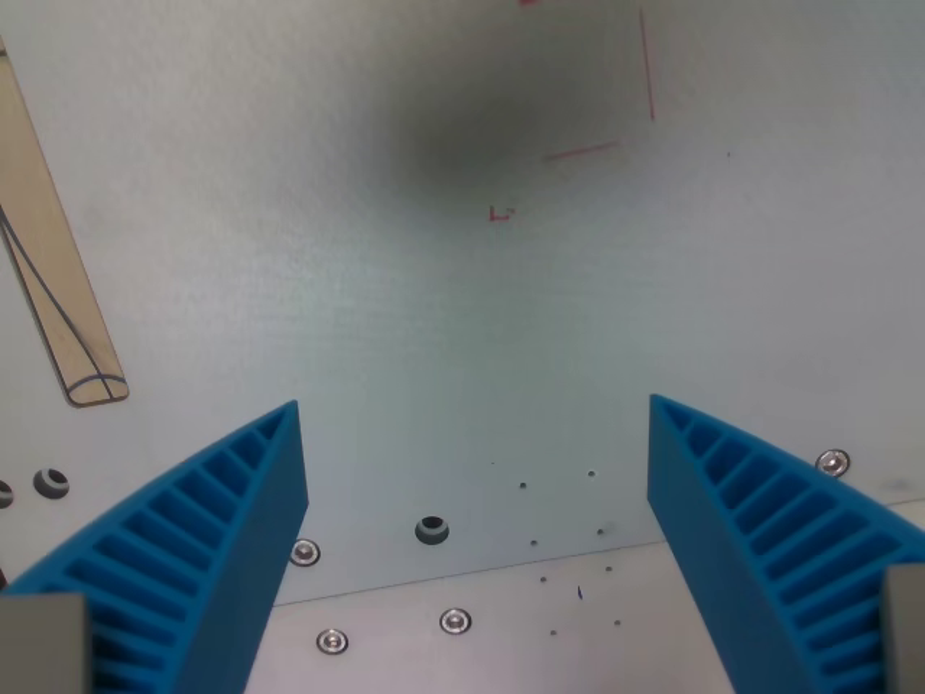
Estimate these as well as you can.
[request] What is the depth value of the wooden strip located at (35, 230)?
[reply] approx. 0.405 meters
